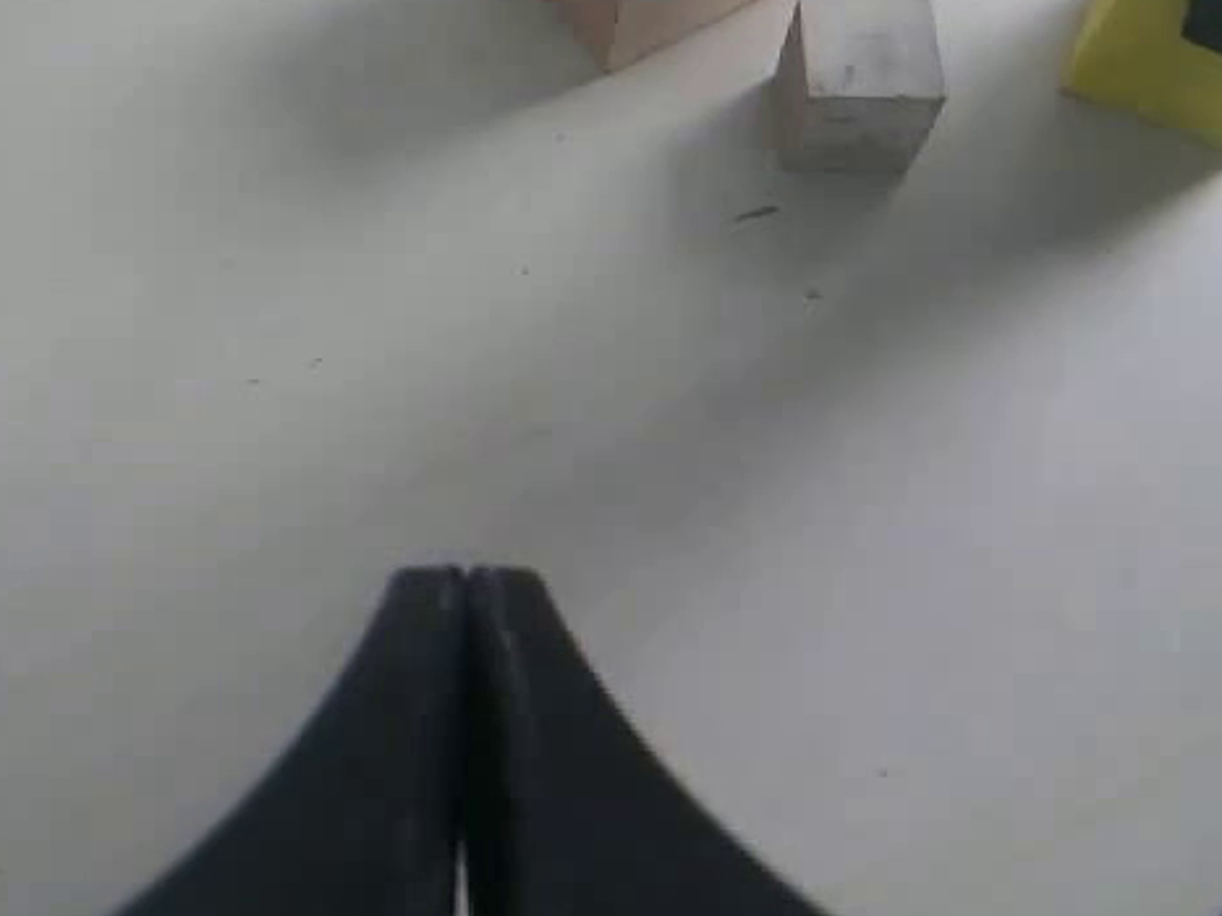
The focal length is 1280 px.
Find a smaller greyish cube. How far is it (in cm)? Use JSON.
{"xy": [862, 77], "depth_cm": 38.4}
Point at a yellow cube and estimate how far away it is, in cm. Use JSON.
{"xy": [1134, 64], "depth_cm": 40.1}
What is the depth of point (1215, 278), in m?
0.40
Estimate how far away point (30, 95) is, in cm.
43.2
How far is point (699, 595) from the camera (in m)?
0.35
